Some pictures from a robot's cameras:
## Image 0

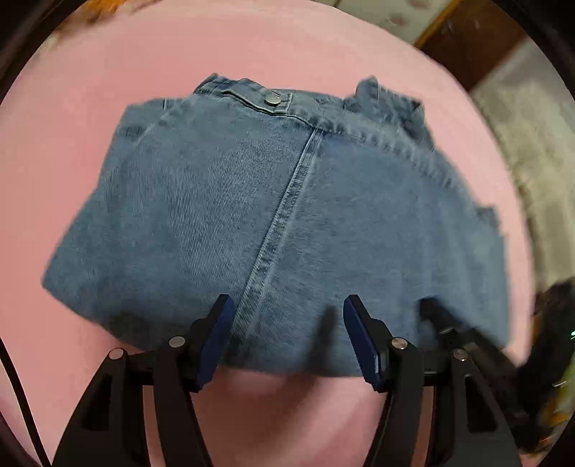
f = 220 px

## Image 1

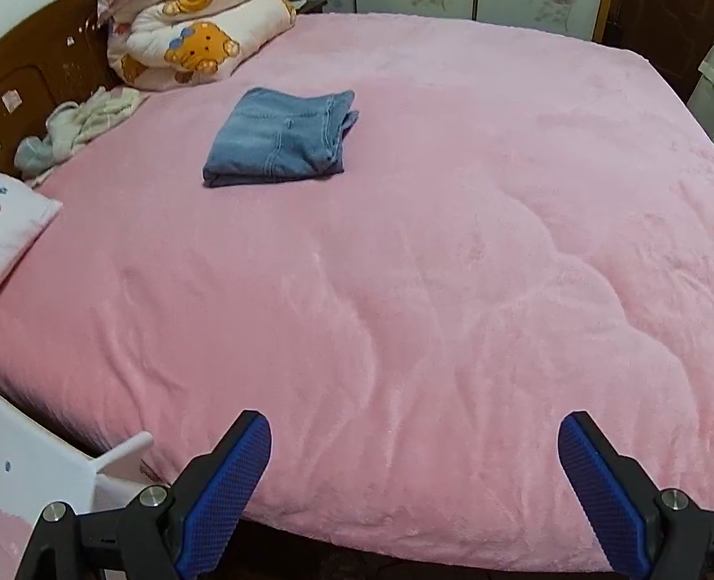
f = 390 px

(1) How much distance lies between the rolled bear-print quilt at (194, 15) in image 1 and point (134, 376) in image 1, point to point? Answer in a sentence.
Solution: The straight-line distance between the rolled bear-print quilt at (194, 15) in image 1 and point (134, 376) in image 1 is 1.141 m.
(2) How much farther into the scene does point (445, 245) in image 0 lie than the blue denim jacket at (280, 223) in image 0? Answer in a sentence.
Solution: The camera's distance to point (445, 245) in image 0 is greater than its distance to the blue denim jacket at (280, 223) in image 0 by 0.053 m.
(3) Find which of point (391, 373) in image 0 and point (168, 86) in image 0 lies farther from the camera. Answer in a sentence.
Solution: When point (391, 373) in image 0 and point (168, 86) in image 0 are compared by camera distance, the farther is point (168, 86) in image 0.
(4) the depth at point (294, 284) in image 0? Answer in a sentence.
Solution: Point (294, 284) in image 0 has a depth from the camera of 0.157 m.
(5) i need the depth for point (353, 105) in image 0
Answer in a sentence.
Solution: The camera sees point (353, 105) in image 0 at a depth of 0.232 m.
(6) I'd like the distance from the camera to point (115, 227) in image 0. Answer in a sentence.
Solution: The z-distance from the camera to point (115, 227) in image 0 is 0.130 m.
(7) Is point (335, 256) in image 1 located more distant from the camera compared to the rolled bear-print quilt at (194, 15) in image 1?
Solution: No.
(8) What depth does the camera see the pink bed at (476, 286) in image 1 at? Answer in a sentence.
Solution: The pink bed at (476, 286) in image 1 lies at roughly 0.502 m from the camera.
